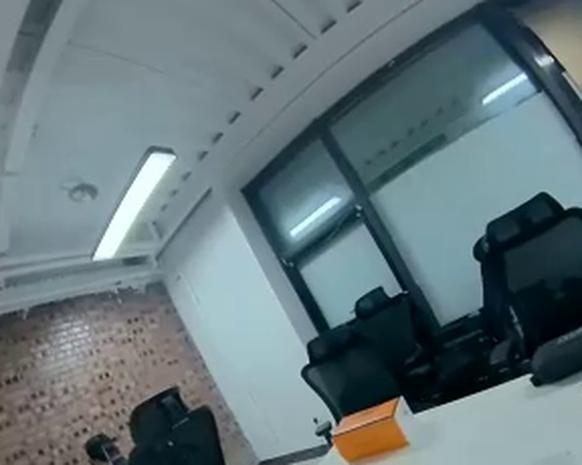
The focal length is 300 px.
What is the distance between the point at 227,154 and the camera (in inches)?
108.75

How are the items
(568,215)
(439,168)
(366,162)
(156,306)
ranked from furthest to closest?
1. (156,306)
2. (366,162)
3. (439,168)
4. (568,215)

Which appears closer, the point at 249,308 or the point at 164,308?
the point at 249,308

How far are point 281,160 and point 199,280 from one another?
1408 mm

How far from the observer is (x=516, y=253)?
113.6cm

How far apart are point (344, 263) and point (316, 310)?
50.5 centimetres

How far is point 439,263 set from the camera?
2.12 m

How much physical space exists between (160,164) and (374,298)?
1.72 m

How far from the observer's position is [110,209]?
2.77 m

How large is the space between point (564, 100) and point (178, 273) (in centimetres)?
372.1

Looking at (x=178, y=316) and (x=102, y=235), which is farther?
(x=178, y=316)

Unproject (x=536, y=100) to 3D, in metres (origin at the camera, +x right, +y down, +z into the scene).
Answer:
(1.631, -1.072, 1.792)

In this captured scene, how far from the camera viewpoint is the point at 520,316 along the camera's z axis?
106.6cm

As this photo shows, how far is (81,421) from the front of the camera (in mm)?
1999

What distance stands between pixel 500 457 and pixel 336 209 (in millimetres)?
2423

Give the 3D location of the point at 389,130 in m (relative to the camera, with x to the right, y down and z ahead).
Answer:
(0.737, -0.832, 2.408)

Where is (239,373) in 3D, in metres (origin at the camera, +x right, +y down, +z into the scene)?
(-0.556, 1.353, 2.823)

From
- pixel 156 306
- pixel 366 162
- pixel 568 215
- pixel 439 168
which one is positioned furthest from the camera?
pixel 156 306

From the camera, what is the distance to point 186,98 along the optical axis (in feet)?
7.41

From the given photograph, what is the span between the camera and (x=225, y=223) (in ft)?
9.52

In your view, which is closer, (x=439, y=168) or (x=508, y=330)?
(x=508, y=330)

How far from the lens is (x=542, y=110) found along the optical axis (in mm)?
1765

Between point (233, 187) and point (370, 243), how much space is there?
4.720ft
